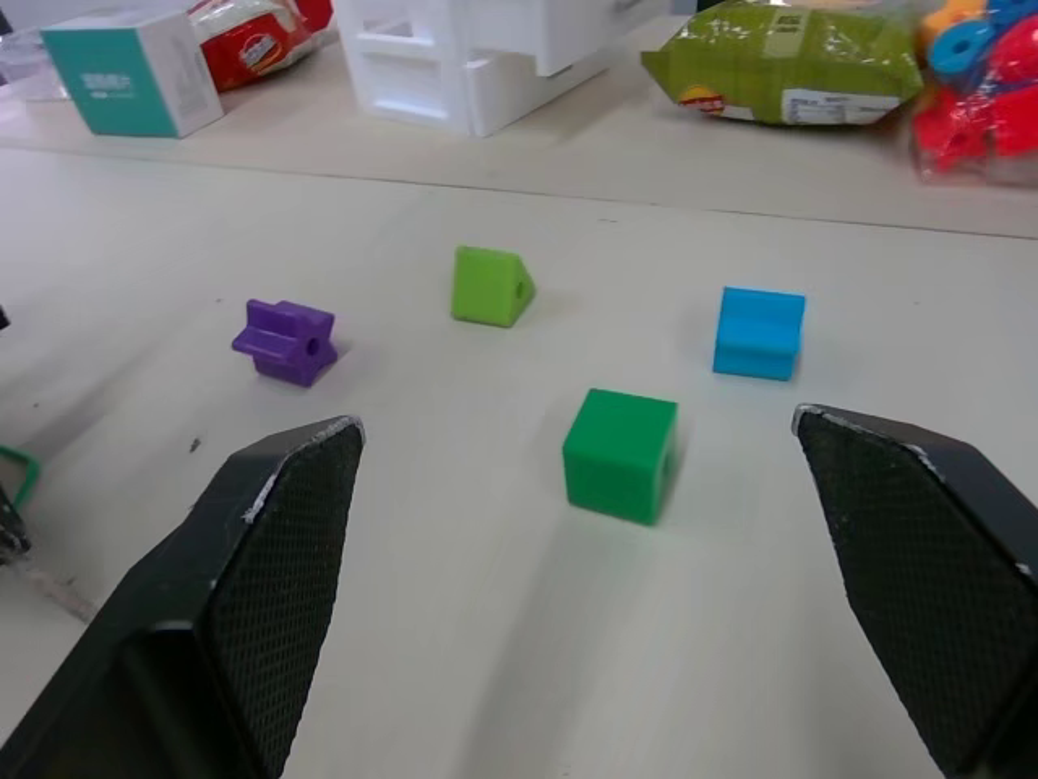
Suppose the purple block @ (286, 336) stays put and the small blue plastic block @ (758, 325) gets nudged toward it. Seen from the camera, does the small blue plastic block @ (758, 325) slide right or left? left
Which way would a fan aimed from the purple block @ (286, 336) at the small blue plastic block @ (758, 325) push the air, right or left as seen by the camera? right
